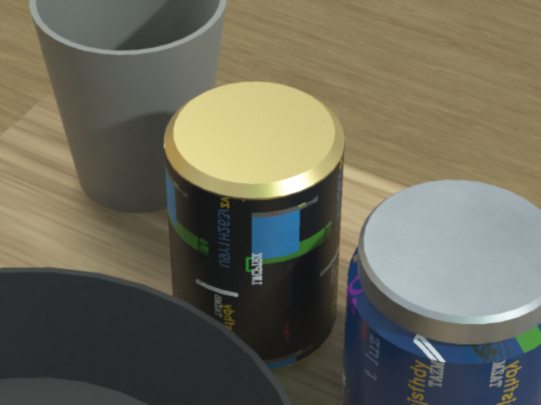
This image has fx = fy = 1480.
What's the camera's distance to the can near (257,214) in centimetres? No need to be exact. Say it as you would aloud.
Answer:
fifty-nine centimetres
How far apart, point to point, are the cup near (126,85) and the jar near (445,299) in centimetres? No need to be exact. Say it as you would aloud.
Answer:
nineteen centimetres
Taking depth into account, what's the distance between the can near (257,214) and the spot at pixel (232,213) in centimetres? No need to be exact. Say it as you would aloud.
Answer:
one centimetre
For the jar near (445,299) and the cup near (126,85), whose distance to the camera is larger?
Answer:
the cup
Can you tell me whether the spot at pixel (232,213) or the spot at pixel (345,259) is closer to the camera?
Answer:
the spot at pixel (232,213)
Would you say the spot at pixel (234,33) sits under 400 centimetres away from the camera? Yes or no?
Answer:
yes
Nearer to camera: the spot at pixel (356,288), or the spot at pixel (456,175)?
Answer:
the spot at pixel (356,288)
